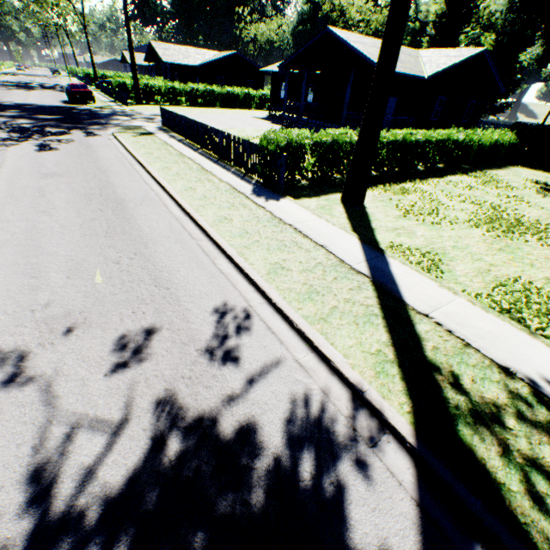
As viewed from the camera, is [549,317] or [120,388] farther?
[549,317]

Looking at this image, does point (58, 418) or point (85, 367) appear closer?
point (58, 418)

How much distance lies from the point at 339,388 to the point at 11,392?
12.7ft

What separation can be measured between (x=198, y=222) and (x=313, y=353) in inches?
186

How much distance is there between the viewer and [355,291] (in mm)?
5164

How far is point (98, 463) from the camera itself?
266 centimetres

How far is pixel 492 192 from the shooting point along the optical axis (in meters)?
12.5

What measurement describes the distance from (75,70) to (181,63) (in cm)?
6776

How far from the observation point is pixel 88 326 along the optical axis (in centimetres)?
405

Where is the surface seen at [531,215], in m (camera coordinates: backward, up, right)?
(-10.27, 2.23, 9.58)

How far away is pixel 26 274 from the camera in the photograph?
490 cm

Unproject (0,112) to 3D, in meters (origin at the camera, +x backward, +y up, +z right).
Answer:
(-19.09, 11.31, -19.06)

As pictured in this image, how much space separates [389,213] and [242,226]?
16.8ft

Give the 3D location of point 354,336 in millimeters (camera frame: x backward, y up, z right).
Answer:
(-4211, -941, 1217)

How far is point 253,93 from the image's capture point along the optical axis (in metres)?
39.3

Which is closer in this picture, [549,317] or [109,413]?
[109,413]

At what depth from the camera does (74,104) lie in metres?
26.7

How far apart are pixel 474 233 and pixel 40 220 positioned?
11.8 m

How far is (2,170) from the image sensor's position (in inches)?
366

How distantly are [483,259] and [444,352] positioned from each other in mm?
4267

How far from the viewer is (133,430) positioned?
294 centimetres

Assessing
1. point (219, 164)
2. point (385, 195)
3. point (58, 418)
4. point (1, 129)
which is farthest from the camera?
point (1, 129)

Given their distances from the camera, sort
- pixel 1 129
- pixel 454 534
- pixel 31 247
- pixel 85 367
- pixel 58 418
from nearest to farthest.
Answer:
pixel 454 534 < pixel 58 418 < pixel 85 367 < pixel 31 247 < pixel 1 129
